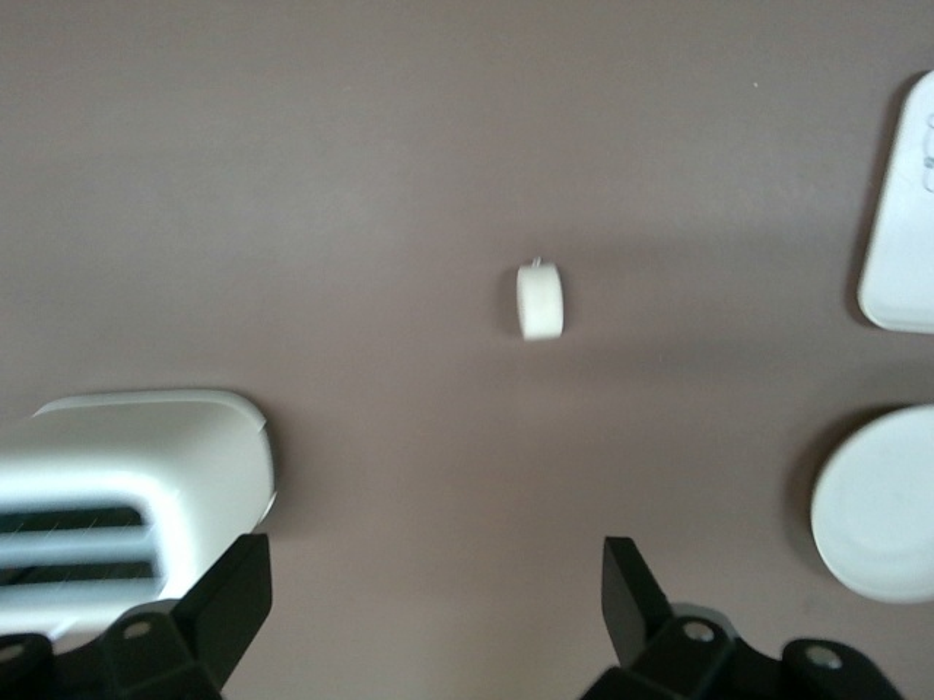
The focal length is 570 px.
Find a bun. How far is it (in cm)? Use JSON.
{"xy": [540, 302], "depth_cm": 47.9}
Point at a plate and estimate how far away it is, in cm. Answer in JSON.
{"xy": [877, 502], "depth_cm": 55.5}
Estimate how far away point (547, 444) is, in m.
0.545
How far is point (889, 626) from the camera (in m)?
0.593
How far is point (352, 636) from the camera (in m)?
0.589
